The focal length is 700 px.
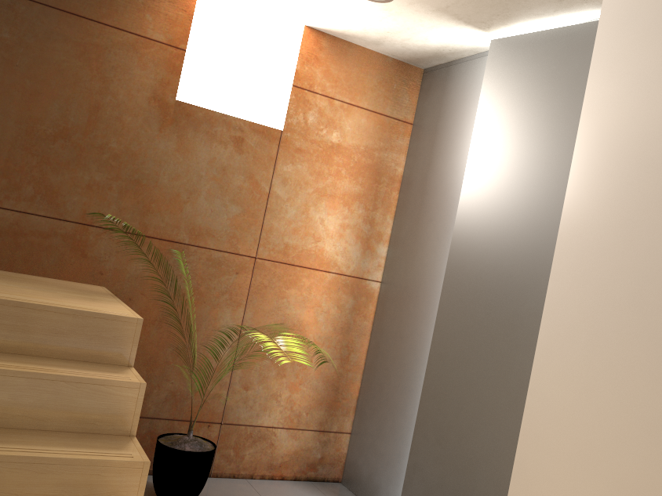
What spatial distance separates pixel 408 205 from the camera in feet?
13.3

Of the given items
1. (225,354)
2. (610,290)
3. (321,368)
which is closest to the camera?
(610,290)

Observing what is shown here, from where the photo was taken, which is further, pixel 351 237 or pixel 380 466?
pixel 351 237

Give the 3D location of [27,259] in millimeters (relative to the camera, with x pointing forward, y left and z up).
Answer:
(3314, 1433, -55)

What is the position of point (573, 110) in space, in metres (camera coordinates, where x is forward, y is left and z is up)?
(2.93, -1.03, 0.59)

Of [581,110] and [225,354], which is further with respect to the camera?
[225,354]

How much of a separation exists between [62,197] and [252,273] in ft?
3.40

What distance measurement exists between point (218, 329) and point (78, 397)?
1.50 meters

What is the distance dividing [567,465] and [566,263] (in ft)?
2.36

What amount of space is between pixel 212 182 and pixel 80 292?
97 centimetres

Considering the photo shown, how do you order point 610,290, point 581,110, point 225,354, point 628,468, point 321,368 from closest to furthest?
point 628,468 → point 610,290 → point 581,110 → point 225,354 → point 321,368

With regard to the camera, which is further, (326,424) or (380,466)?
(326,424)

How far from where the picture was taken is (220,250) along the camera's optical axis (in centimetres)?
372

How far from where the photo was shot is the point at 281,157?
12.6ft

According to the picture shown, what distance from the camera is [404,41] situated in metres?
3.76

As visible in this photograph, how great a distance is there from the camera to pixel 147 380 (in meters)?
3.60

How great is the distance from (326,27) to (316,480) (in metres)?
2.58

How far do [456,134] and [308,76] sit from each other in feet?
2.89

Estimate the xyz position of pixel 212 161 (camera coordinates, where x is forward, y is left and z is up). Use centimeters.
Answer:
(367, 62, 46)

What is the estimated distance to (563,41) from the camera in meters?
3.04

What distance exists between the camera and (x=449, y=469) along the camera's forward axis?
3139 mm

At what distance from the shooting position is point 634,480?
214 centimetres

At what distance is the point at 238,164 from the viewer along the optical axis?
12.2 feet
